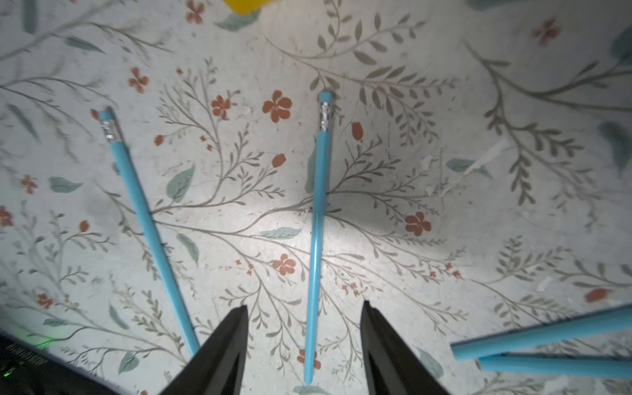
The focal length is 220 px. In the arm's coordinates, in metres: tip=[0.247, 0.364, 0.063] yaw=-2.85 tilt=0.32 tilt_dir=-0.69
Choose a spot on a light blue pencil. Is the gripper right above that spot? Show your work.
Light blue pencil: pixel (323, 140)
Where the gripper would land: (322, 259)
Offset right in the image ~ -0.001 m
Offset up in the image ~ 0.070 m
Image right, in the arm's axes = (cos(yaw), sin(yaw)) = (cos(-2.85), sin(-2.85)) = (-0.958, -0.287)
Image up, in the arm's axes = (-sin(yaw), cos(yaw)) = (0.287, -0.958)
Move = offset right * image right + offset up * image up = -0.001 * (-0.958, -0.287) + 0.070 * (0.287, -0.958) = (0.021, -0.067) m
Goal = tip + move = (0.247, 0.364) + (0.021, -0.067) = (0.268, 0.297) m
Distance to move = sqrt(0.021**2 + (-0.067)**2) = 0.070 m
Lined up (within 0.02 m)? 0.070 >= 0.02, so no
